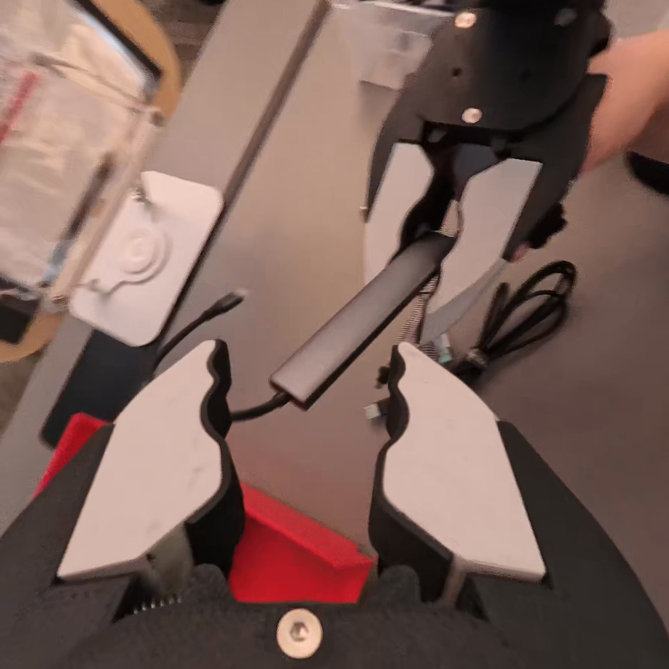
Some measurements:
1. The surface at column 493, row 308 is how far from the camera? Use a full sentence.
The z-distance from the camera to the surface at column 493, row 308 is 36.7 centimeters.
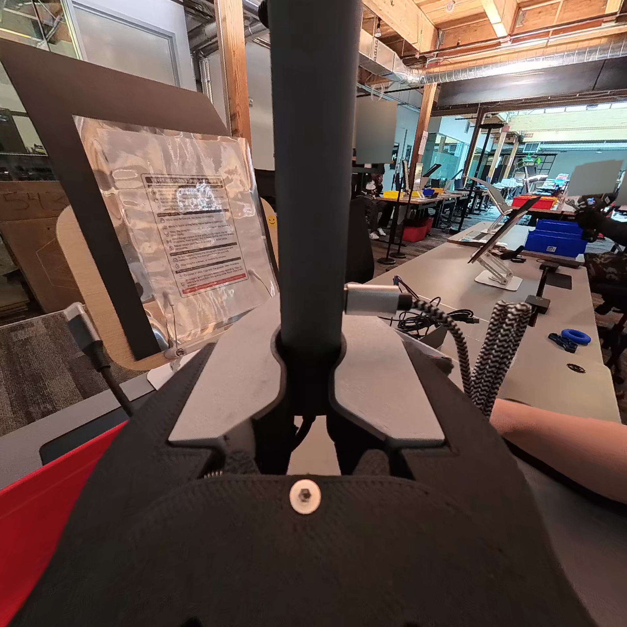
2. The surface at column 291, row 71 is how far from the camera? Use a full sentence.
The z-distance from the camera to the surface at column 291, row 71 is 6.2 centimeters.
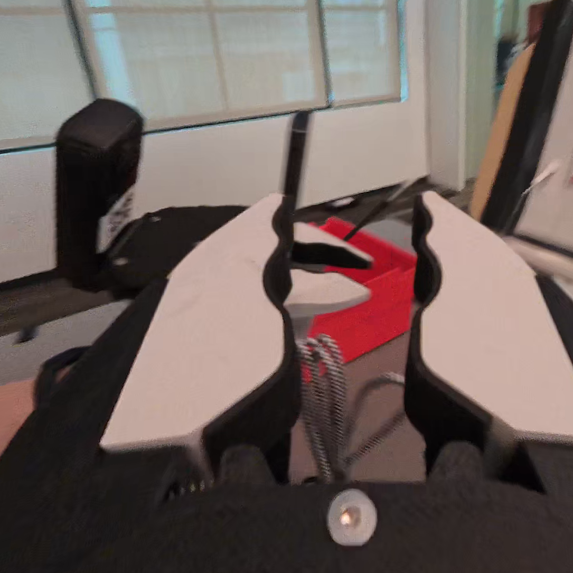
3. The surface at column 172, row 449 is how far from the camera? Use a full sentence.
The z-distance from the camera to the surface at column 172, row 449 is 7.0 centimeters.
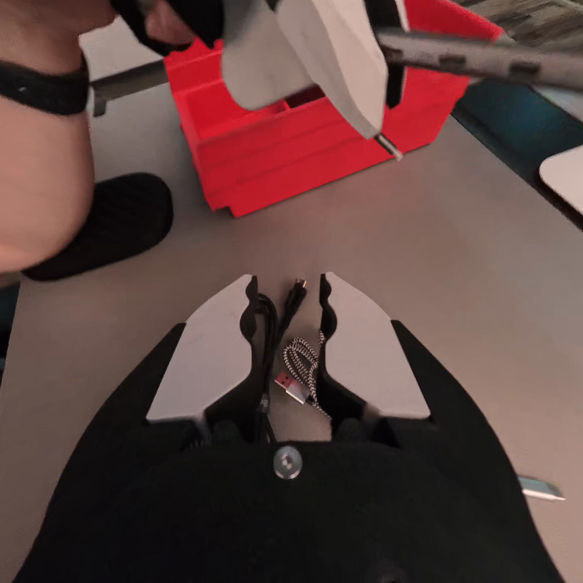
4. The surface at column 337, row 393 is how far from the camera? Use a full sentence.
The z-distance from the camera to the surface at column 337, row 393 is 6.9 centimeters.
